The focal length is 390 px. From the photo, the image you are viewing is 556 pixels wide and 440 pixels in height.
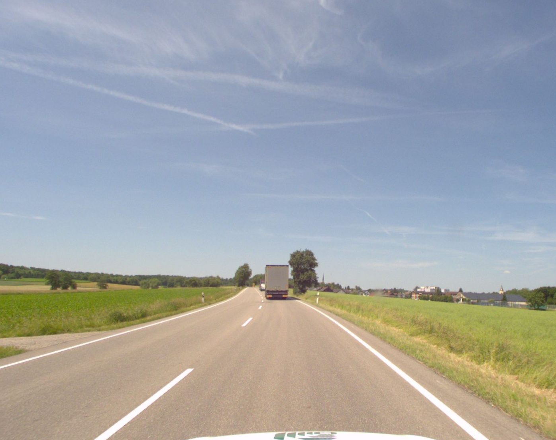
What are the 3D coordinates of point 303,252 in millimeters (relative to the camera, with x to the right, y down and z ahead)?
(5346, 6793, 79311)

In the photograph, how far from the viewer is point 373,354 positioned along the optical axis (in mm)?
8021

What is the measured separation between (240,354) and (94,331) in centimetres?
814

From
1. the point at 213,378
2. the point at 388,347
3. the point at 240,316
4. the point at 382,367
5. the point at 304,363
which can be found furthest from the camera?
the point at 240,316

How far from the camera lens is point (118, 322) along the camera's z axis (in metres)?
18.2

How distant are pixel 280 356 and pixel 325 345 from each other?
6.35 ft

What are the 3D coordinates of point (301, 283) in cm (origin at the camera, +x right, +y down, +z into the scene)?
(486, 1265, 7675)

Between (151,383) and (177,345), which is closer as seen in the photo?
(151,383)

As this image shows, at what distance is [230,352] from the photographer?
29.4 ft

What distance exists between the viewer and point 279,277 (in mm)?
42765

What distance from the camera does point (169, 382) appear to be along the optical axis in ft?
19.9

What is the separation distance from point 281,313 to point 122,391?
55.8 feet

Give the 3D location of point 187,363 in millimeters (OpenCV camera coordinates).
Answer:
(-1819, 2862, 7583)

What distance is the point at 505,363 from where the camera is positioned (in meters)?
7.91

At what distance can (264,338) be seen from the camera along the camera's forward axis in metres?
11.1

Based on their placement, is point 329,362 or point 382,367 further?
point 329,362

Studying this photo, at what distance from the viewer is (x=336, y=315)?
19674 millimetres

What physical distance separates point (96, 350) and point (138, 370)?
3.09m

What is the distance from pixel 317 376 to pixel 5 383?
514cm

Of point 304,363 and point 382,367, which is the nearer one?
point 382,367

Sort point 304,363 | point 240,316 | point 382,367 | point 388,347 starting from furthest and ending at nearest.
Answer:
point 240,316
point 388,347
point 304,363
point 382,367

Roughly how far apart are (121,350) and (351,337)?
6.24m

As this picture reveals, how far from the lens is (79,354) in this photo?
29.9 ft
